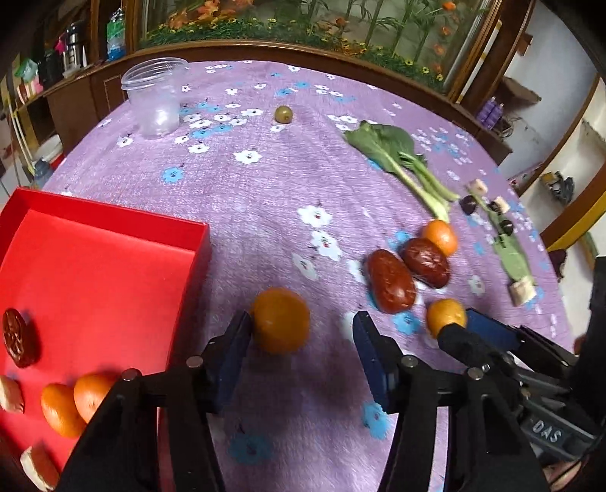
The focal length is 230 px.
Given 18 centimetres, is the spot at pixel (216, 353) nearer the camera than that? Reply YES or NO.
YES
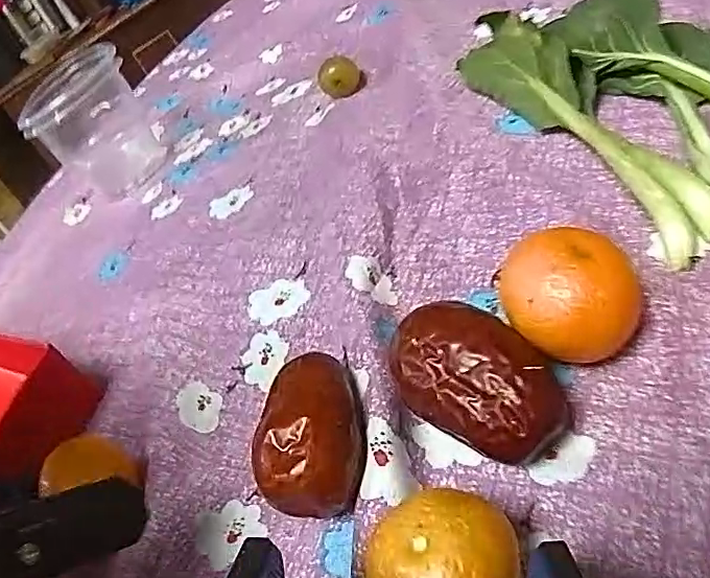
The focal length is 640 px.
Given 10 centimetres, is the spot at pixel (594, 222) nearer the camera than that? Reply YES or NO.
NO
